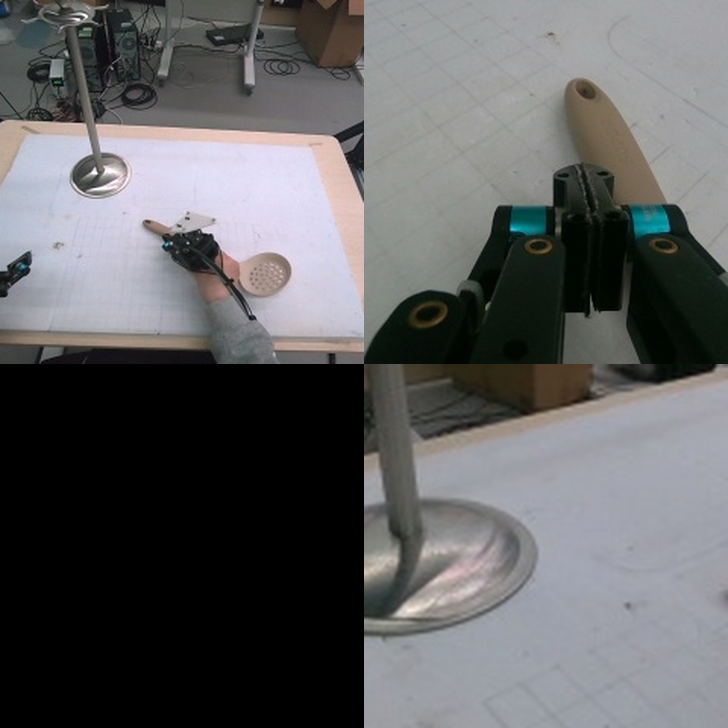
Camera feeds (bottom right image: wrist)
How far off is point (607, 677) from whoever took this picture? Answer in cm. 30.2 centimeters.
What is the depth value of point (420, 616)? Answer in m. 0.337 meters.
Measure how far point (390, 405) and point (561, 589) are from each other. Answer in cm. 13.2 centimeters.
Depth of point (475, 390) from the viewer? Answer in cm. 267.5 centimeters.
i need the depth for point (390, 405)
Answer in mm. 344 millimeters.
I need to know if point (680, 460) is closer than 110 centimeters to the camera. Yes.
